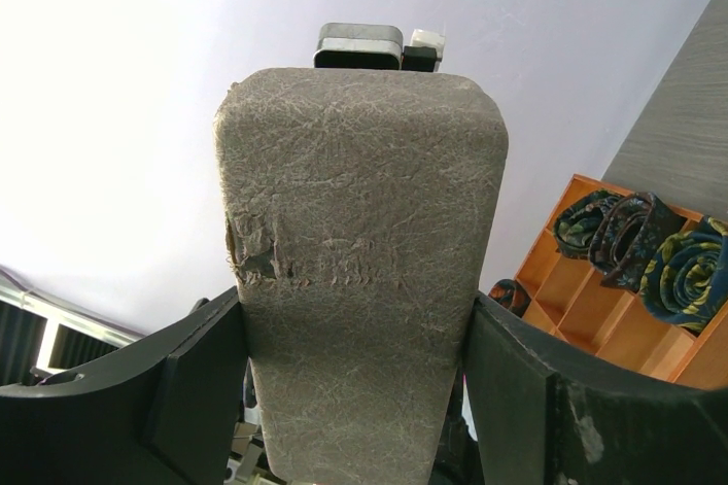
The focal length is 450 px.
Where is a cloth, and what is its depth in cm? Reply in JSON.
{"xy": [699, 266], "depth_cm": 36.4}
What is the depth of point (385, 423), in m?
0.148
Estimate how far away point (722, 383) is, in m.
0.334
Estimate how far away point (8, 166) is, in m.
0.825
